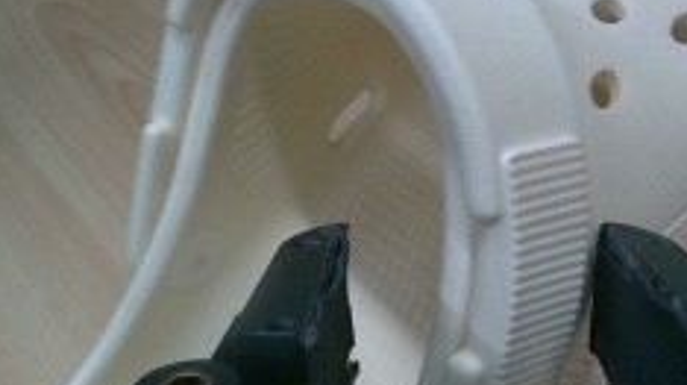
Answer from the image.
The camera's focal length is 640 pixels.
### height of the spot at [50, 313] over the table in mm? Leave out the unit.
0

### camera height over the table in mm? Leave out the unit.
161

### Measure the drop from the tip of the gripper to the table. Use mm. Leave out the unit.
58

